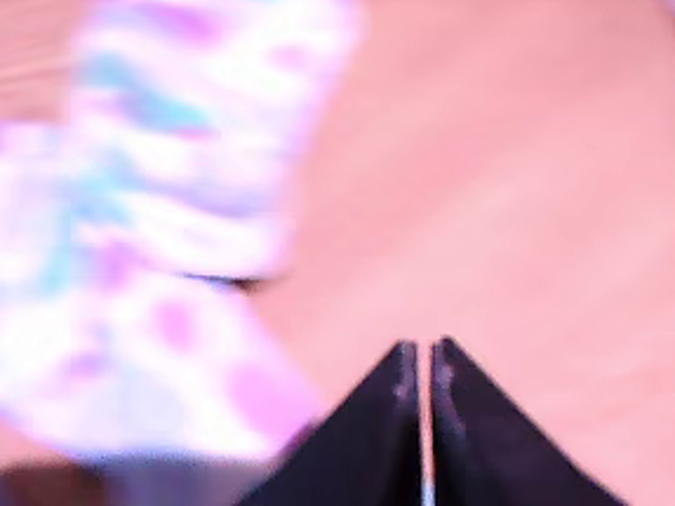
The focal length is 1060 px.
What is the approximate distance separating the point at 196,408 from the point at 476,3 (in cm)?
17.3

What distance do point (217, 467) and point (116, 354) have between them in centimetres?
3.3

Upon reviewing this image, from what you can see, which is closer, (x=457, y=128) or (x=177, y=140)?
(x=177, y=140)

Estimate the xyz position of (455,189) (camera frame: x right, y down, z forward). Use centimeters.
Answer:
(3.4, -1.8, 30.7)

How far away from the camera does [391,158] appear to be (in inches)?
12.26

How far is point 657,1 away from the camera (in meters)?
0.348

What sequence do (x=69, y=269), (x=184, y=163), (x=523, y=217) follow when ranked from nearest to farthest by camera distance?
(x=184, y=163), (x=69, y=269), (x=523, y=217)

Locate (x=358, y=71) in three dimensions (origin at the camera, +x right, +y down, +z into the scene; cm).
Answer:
(0.6, -5.6, 32.7)

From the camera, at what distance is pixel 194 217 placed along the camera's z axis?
24.6 cm

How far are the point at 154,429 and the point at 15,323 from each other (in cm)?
5.4

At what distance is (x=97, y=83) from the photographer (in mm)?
248

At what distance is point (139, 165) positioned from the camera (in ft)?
0.766

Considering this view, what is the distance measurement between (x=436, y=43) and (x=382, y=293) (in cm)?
9.2

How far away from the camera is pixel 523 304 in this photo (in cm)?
28.9

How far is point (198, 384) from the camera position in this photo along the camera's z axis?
0.798 ft

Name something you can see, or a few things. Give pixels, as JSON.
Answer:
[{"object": "tie-dye sock", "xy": [172, 177]}]

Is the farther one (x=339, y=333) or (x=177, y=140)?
(x=339, y=333)

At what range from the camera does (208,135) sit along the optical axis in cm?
24.9
